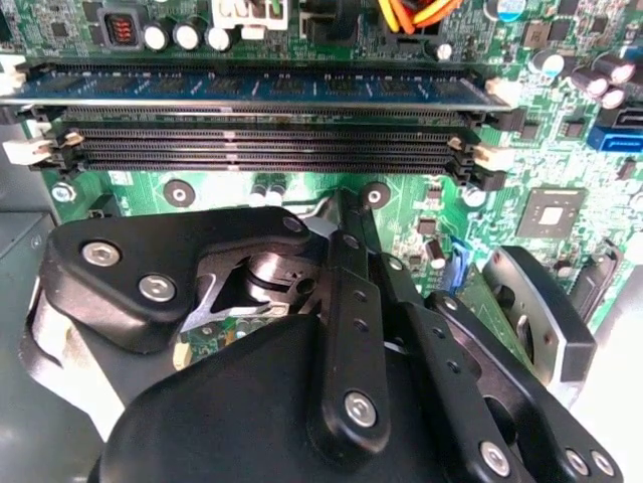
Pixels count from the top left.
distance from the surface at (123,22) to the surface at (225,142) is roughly 44 millimeters
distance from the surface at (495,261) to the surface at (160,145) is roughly 125 millimeters
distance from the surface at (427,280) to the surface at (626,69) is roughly 102 millimeters
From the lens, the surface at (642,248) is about 166 millimeters away.
